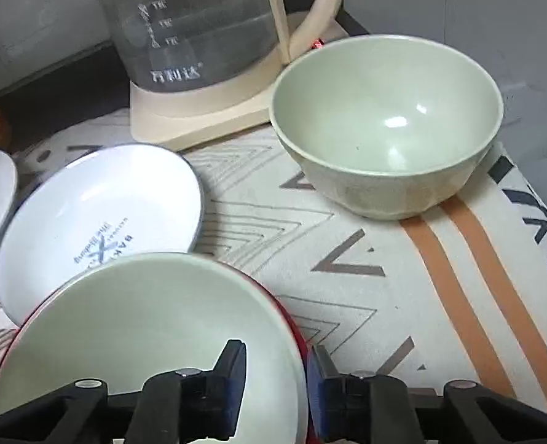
**Distance of point <137, 378> from the lens? Tell me briefly.**
Depth: 0.199 m.

**does point <253, 209> sit further than 0.6 m away from the lens
Yes or no?**
No.

**What distance separates point <6, 116> from the camera? Tell me briefly.**
Close to 0.453 m.

